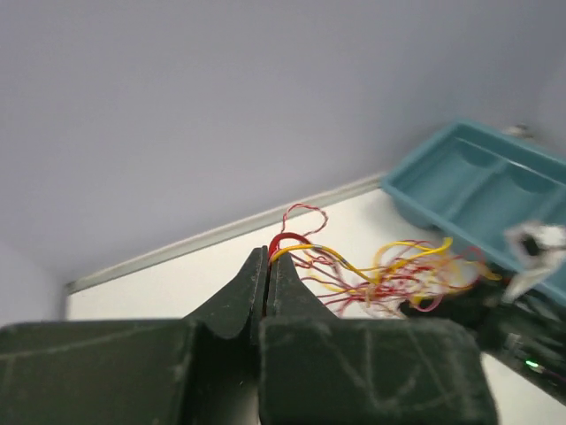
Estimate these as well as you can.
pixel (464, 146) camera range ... 80.0 centimetres.
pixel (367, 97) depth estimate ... 66.4 centimetres.
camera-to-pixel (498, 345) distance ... 32.7 centimetres.
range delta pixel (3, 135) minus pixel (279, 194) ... -29.1 centimetres.
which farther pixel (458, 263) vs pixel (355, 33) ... Pixel (458, 263).
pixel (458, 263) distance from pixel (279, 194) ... 39.2 centimetres.
